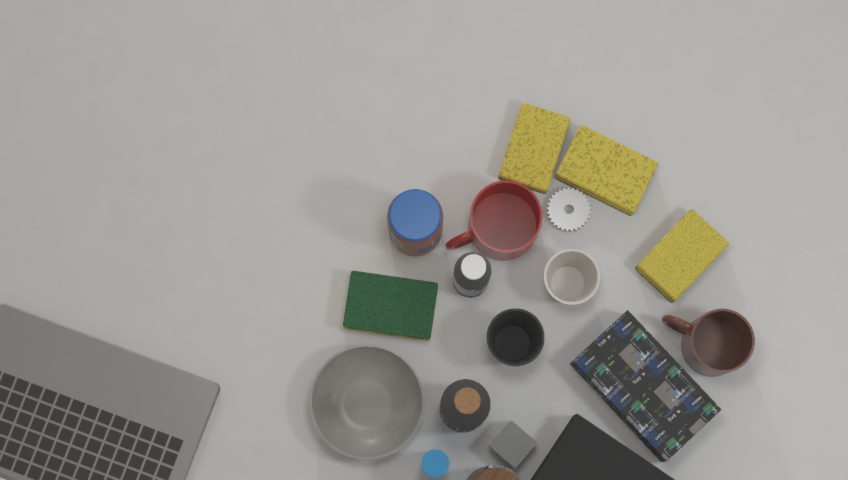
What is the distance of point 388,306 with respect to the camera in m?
2.360

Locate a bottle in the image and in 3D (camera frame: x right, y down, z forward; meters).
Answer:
[471, 274], at (0.057, 0.041, 2.251)

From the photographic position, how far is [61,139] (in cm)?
242.0

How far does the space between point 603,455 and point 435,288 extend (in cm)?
29.6

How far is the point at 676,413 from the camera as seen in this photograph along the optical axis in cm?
231.7

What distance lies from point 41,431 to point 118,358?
132 millimetres

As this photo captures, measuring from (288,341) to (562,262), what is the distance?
363mm

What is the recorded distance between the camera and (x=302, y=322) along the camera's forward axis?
238.9cm

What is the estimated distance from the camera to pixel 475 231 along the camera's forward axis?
2.317 metres

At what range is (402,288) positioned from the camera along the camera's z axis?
2.363m

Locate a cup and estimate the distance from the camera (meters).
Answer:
[572, 276], 2.394 meters

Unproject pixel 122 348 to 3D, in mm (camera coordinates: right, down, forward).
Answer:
(-382, 137, 2373)

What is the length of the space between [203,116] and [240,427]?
404 mm

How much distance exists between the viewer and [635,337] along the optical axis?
2330mm

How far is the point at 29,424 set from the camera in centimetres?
236.0

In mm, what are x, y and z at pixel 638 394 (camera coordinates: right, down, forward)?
(266, 191, 2320)
